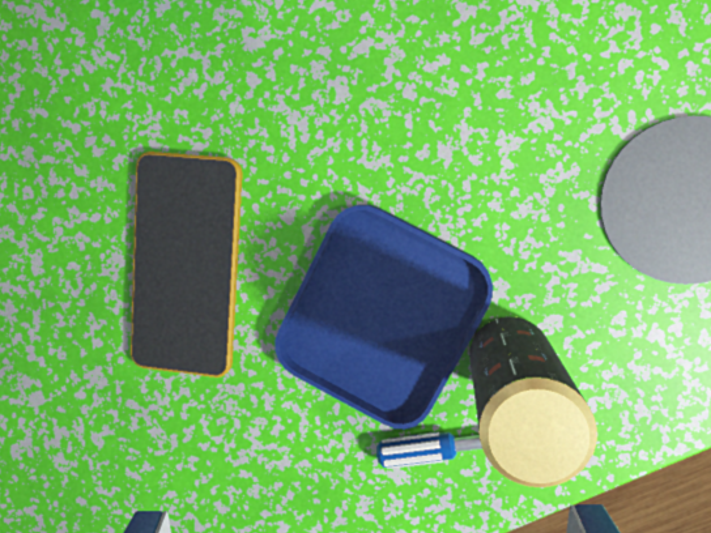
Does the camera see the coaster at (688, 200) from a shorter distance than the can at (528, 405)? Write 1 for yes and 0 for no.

0

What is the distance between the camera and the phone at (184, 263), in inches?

17.2 inches

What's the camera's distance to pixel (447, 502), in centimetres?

44.3 centimetres

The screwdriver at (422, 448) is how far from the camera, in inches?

16.6 inches

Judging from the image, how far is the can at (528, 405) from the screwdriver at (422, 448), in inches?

5.8 inches

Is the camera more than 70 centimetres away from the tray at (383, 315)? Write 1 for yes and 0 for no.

0

